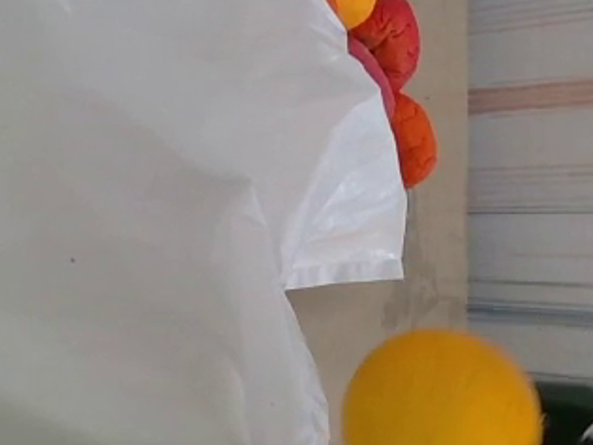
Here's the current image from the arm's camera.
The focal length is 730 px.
Query: What's the camera's distance to the surface at x=344, y=314?
Result: 49.2 cm
Query: In three-dimensional space, how far apart are the surface at x=104, y=402 and the surface at x=573, y=337?
Result: 59.9 cm
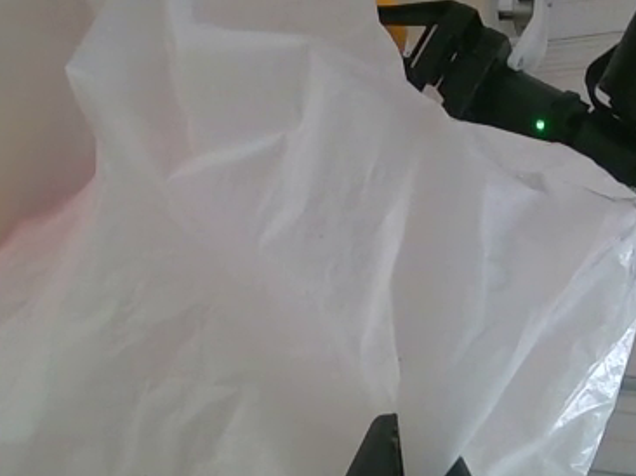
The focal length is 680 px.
Query: What's the camera's distance to the surface at x=49, y=393?
Result: 25.4 cm
Query: In three-dimensional space, how far apart are the surface at x=42, y=132 and the surface at x=602, y=70?
Result: 28.9 cm
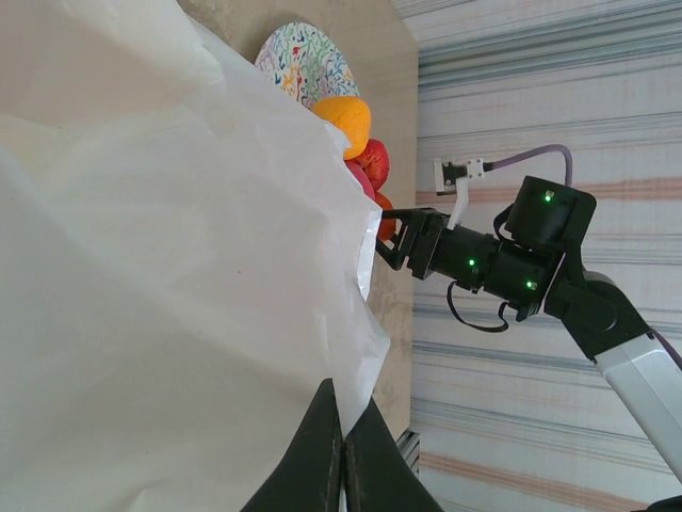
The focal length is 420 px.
Query: What's the camera's distance to the surface at x=483, y=286?
Result: 42.8 cm
Query: In three-dimensional space, how far apart are the surface at x=125, y=221 and the surface at x=638, y=463?
Result: 82.2 cm
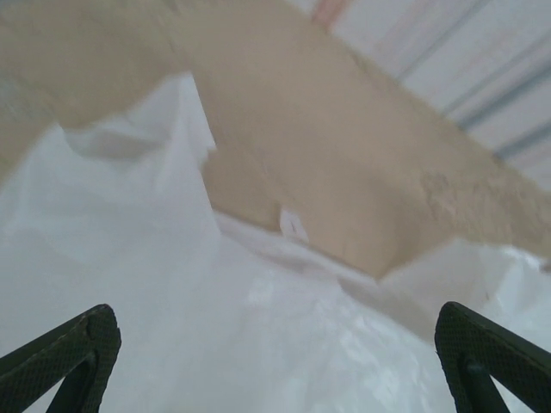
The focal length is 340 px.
Query: What's the camera's distance to the surface at x=300, y=314?
Result: 28.2 cm
Query: In three-dimensional space, how far apart are the surface at x=78, y=68 and the surface at x=369, y=188?
Result: 30.8 cm
